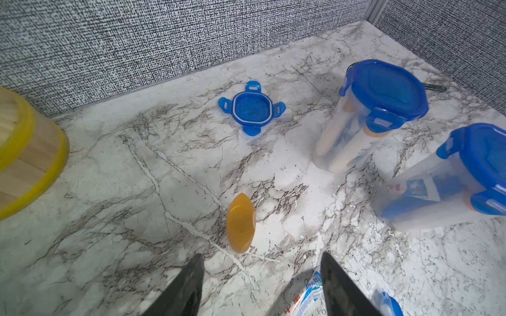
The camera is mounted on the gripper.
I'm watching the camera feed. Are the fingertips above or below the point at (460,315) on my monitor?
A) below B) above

B) above

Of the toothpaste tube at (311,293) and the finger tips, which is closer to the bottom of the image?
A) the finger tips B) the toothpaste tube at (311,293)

B) the toothpaste tube at (311,293)

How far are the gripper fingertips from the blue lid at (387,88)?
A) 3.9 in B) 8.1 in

B) 8.1 in

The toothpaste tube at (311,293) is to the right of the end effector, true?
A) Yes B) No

A) Yes

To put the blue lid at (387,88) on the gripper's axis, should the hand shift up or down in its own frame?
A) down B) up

B) up

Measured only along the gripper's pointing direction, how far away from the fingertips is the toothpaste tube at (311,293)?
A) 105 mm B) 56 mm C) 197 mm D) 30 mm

B) 56 mm

